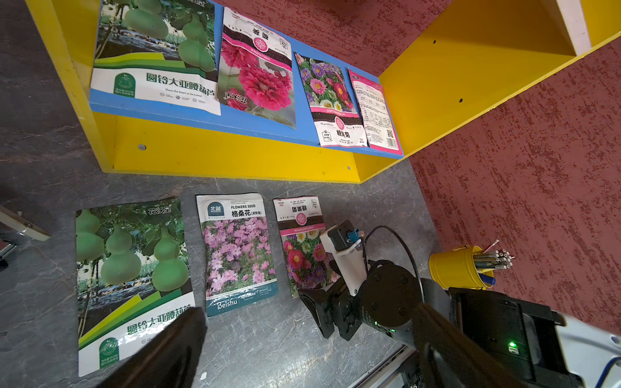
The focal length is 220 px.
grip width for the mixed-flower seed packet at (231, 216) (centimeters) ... 10
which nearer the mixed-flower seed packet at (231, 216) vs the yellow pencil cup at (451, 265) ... mixed-flower seed packet
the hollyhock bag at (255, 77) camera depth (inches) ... 12
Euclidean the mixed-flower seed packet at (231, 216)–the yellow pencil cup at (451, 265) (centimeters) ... 56
